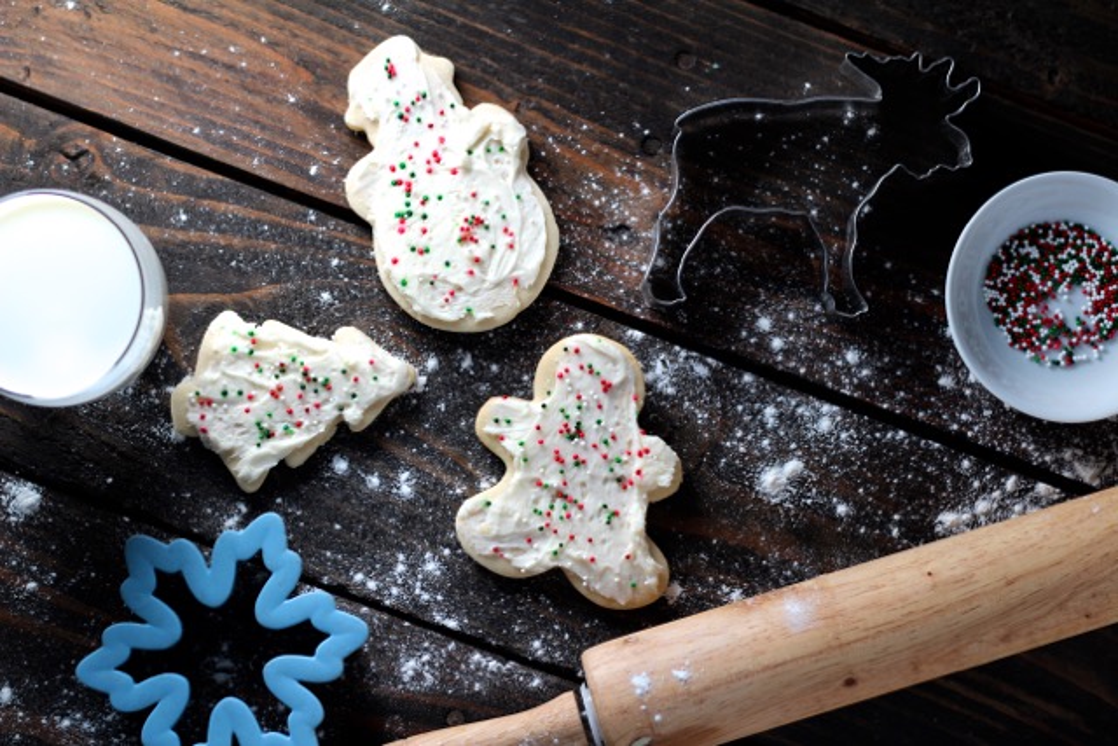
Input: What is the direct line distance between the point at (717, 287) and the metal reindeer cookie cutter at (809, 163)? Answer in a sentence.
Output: The distance is about 4.8 cm.
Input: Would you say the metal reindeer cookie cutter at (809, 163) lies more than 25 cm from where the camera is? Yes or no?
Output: Yes
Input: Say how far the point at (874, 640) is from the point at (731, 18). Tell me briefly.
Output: Just about 19.3 cm.
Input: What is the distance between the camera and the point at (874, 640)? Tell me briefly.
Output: Approximately 50.5 cm.
